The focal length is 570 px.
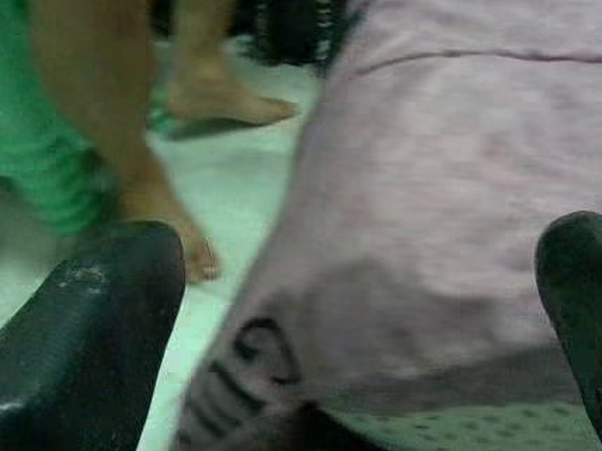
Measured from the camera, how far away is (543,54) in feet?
1.059

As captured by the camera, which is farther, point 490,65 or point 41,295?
point 490,65

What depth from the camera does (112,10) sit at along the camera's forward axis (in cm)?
50.5

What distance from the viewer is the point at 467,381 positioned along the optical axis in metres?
0.213

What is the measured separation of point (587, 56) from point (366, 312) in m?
0.209

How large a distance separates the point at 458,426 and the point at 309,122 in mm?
211

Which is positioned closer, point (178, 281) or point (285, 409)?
point (178, 281)

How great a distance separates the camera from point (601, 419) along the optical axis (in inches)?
3.20

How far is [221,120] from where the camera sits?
1.058 m

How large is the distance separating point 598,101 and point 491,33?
10.4 centimetres

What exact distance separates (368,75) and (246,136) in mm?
681

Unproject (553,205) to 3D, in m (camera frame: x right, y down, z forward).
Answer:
(0.102, -0.008, 0.226)

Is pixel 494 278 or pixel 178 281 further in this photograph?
pixel 494 278

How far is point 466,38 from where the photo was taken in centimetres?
34.9

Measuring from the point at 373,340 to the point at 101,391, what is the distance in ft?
0.559

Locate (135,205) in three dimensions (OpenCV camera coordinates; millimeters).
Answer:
(-220, -26, 773)

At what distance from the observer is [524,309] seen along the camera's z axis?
0.669 feet

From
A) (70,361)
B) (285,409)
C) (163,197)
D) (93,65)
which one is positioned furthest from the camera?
(163,197)

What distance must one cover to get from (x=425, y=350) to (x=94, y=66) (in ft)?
1.498

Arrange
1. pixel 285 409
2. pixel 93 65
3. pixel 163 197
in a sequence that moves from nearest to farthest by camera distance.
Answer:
1. pixel 285 409
2. pixel 93 65
3. pixel 163 197

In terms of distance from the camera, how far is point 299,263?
27.2cm

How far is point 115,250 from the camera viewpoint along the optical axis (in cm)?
8.2

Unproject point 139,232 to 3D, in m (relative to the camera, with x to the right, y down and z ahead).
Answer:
(-0.026, 0.001, 0.092)
